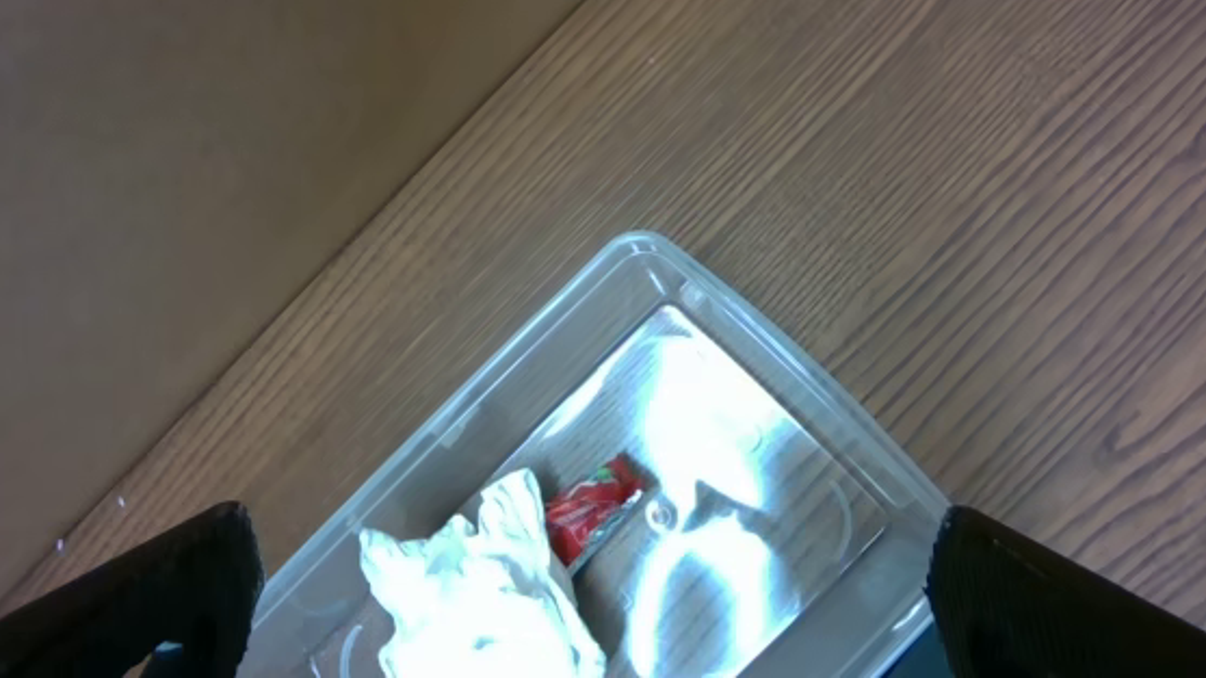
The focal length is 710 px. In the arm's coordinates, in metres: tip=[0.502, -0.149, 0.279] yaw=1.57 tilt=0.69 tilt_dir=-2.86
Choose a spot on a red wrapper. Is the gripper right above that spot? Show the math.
Red wrapper: pixel (585, 507)
Where the gripper would land: (715, 473)
Gap right in the image ≈ -0.060 m
Gap up in the image ≈ -0.015 m
Image right, in the arm's axes = (cos(yaw), sin(yaw)) = (cos(1.57), sin(1.57)) = (0.001, 1.000)
Image up, in the arm's axes = (-sin(yaw), cos(yaw)) = (-1.000, 0.001)
Move = gap right · image right + gap up · image up = -0.060 · (0.001, 1.000) + (-0.015) · (-1.000, 0.001) = (0.015, -0.060) m
Target = tip + move = (0.502, -0.149) + (0.015, -0.060) = (0.517, -0.209) m
Length of the move = √(0.015² + (-0.060)²) = 0.062 m
Lined up (within 0.02 m)? 0.062 ≥ 0.02, so no
